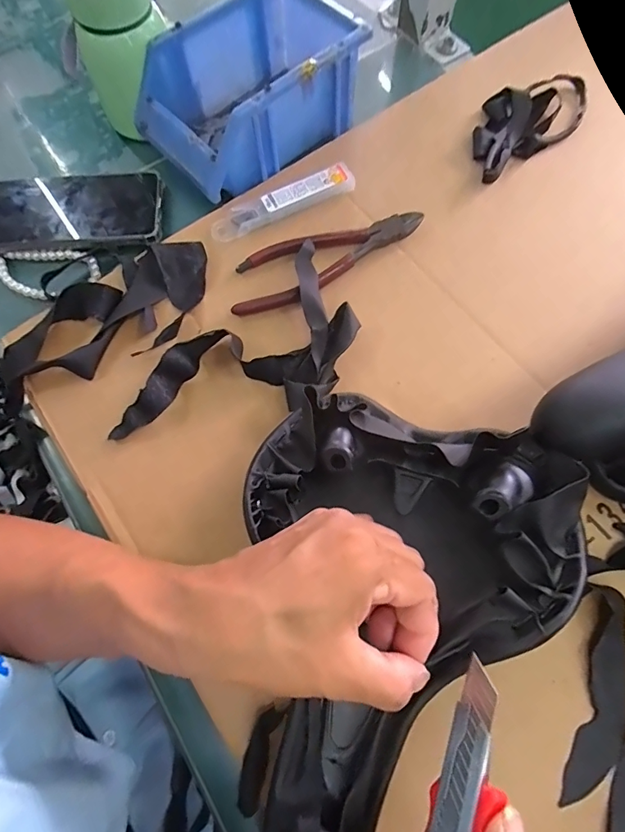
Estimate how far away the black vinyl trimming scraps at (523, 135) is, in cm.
37.9
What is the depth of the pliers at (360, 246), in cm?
34.1
